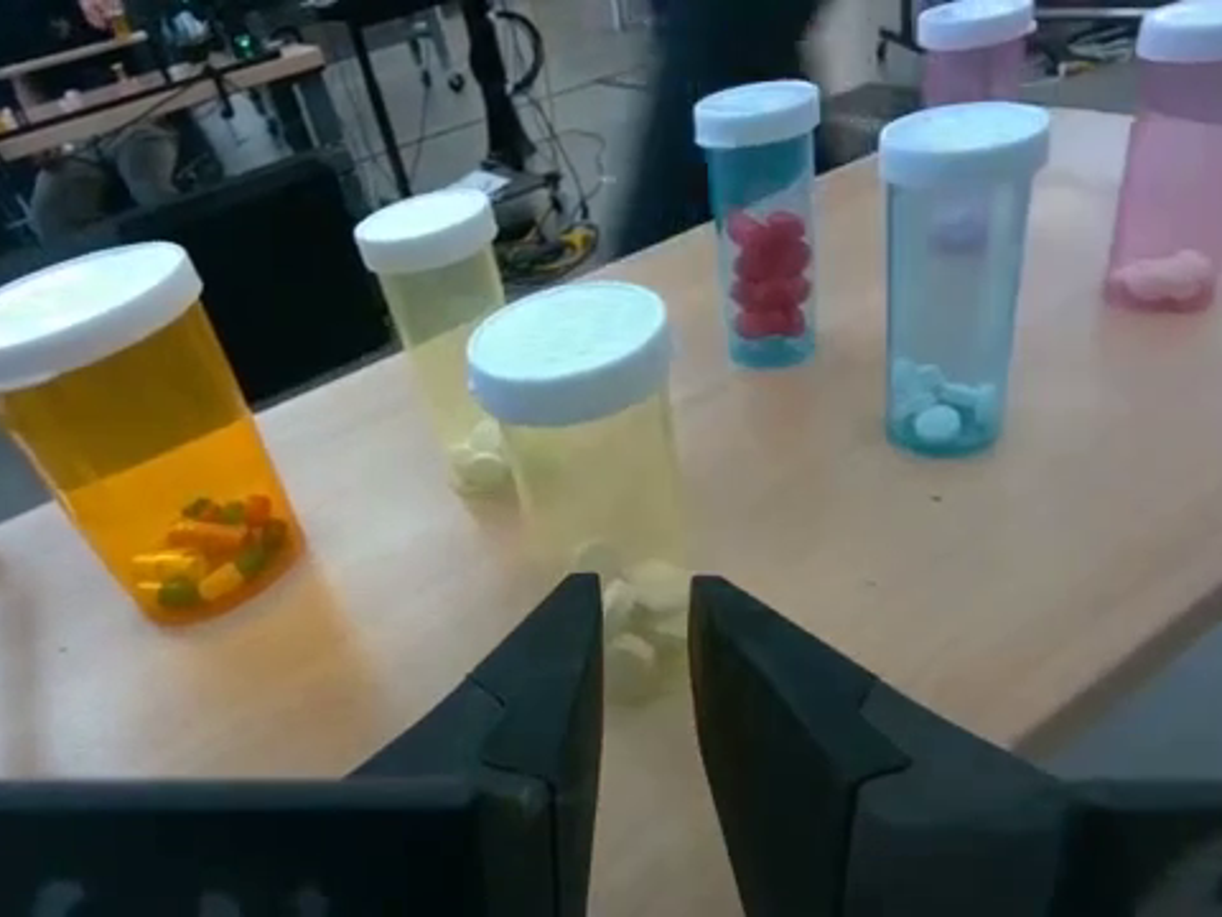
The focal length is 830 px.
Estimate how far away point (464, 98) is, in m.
3.814
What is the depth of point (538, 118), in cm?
353.3
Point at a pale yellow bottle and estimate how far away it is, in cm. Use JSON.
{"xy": [426, 238], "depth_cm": 15.1}
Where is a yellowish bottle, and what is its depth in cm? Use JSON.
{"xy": [87, 355], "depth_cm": 13.7}
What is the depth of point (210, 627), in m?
0.171
